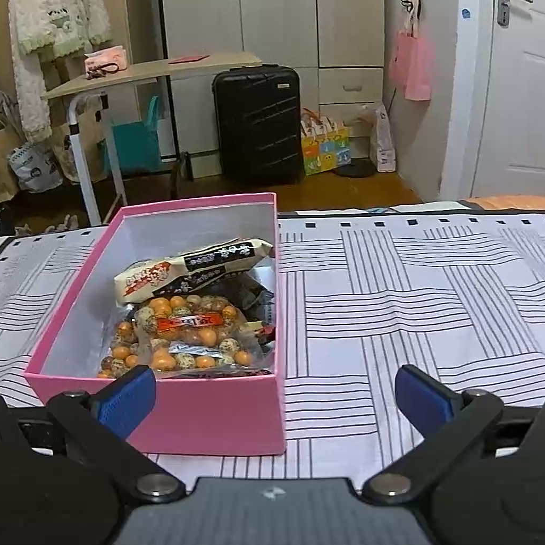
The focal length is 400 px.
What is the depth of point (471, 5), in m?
0.974
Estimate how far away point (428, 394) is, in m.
0.110
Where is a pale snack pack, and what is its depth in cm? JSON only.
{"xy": [184, 273], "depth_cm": 36.5}
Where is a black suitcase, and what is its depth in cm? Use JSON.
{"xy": [258, 100], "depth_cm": 147.0}
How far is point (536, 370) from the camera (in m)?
0.343
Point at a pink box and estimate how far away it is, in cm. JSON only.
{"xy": [199, 414], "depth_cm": 27.2}
